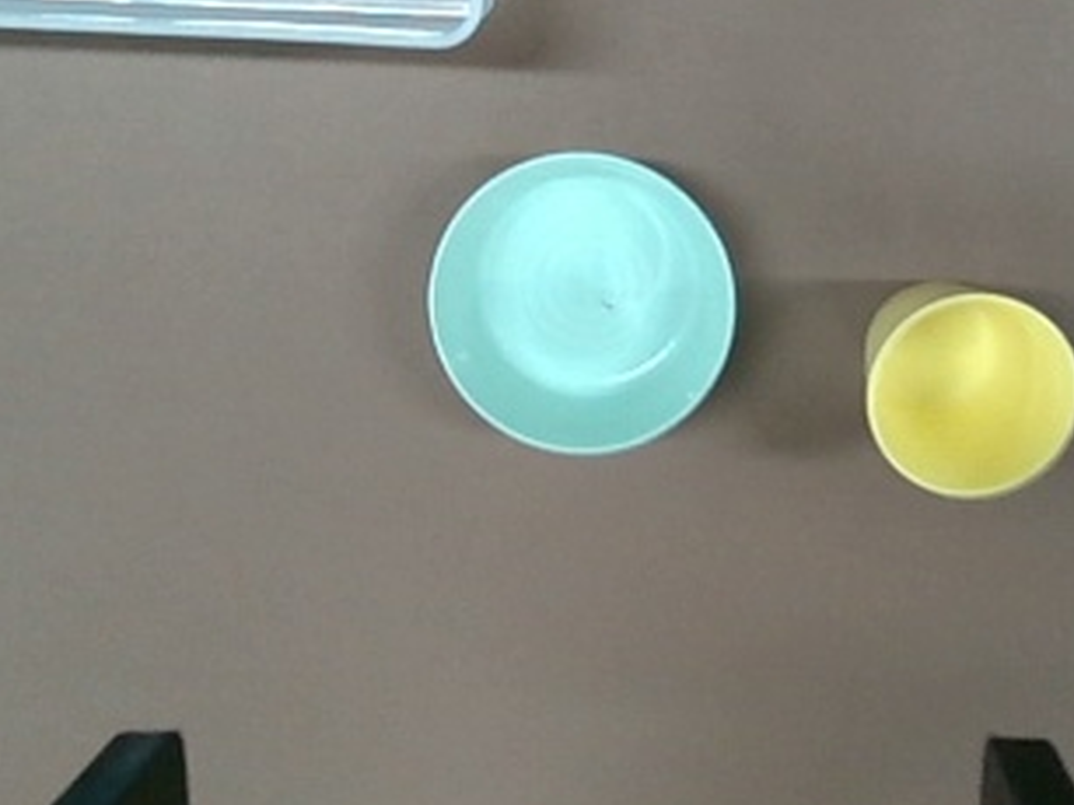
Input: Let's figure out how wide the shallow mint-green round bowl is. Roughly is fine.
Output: About 12 cm, judging by the image.
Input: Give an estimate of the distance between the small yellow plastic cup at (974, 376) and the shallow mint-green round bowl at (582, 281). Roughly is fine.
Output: It's about 16 cm.
